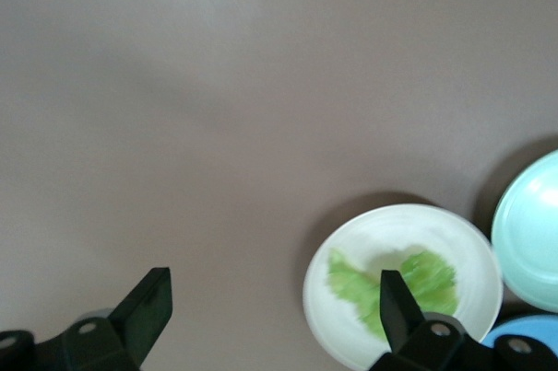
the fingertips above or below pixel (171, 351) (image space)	above
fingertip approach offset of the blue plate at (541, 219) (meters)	0.237
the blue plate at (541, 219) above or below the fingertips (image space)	above
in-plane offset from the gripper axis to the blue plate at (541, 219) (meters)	right 0.287, then down 0.032
